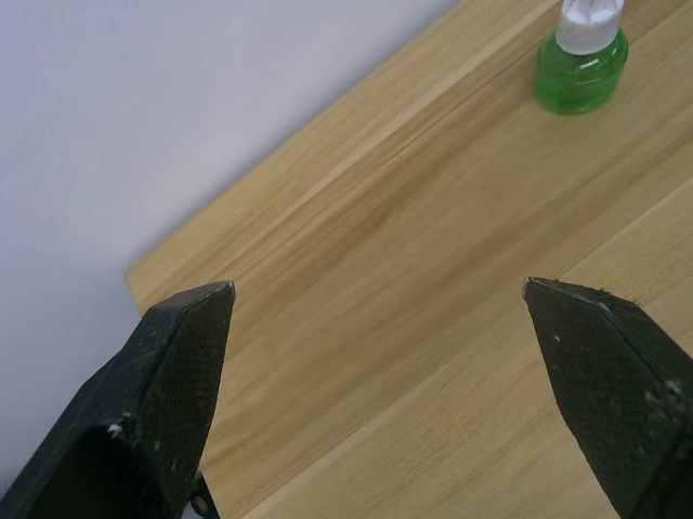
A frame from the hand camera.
estimated depth of point (444, 471) ... 22 cm
depth reading for point (450, 328) ... 25 cm
point (382, 267) camera distance ... 28 cm
direct distance point (450, 328)–point (382, 267) ... 6 cm
farther of point (420, 483) and point (579, 344) ... Point (420, 483)
point (579, 344) / point (444, 471) distance ... 17 cm
